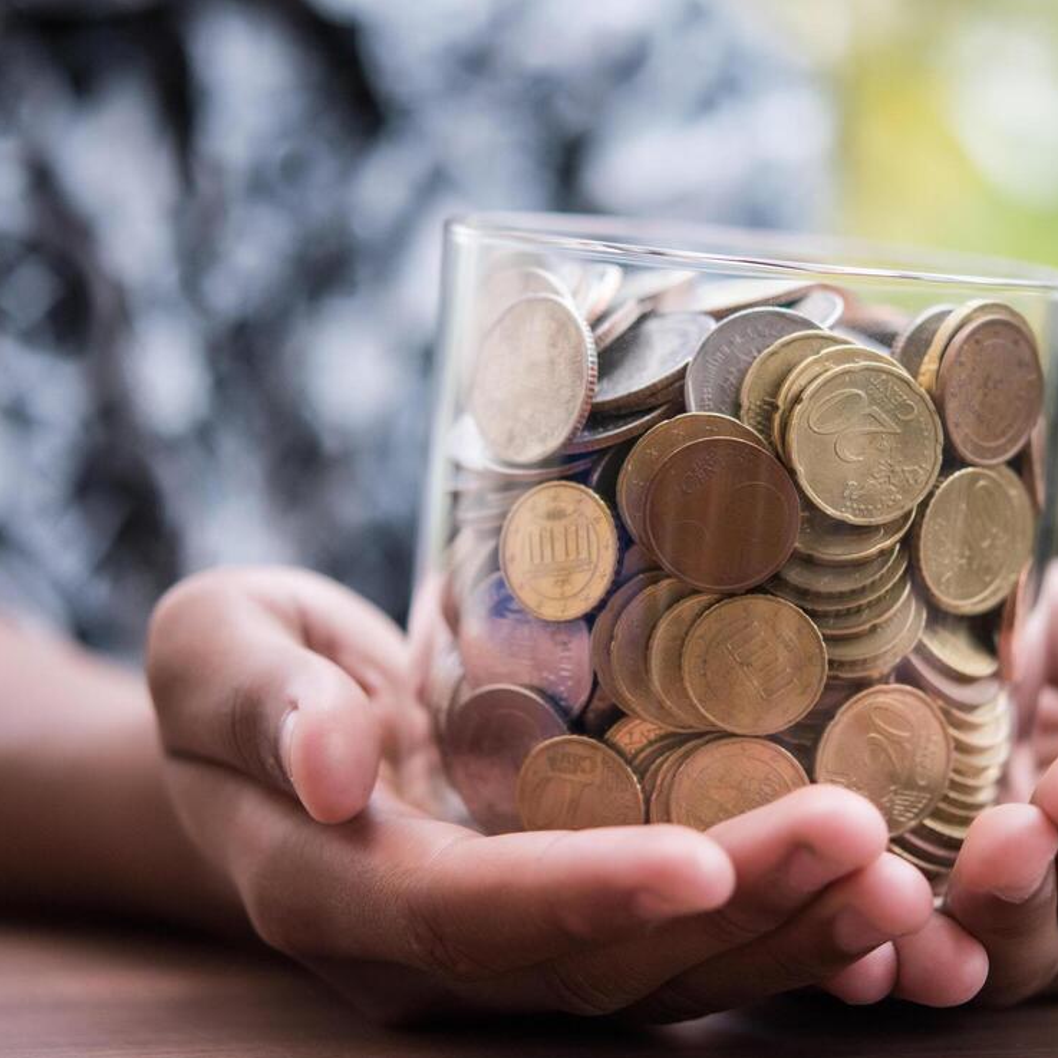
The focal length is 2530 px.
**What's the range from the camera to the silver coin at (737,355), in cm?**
Approximately 34.0 centimeters.

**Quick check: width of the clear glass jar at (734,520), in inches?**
Best guess: 3.6 inches.

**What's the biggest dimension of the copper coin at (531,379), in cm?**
2.4 centimeters.

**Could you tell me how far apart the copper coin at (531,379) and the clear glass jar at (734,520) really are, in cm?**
3.7 centimeters

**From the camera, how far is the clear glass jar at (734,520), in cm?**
Depth: 33.9 centimeters.

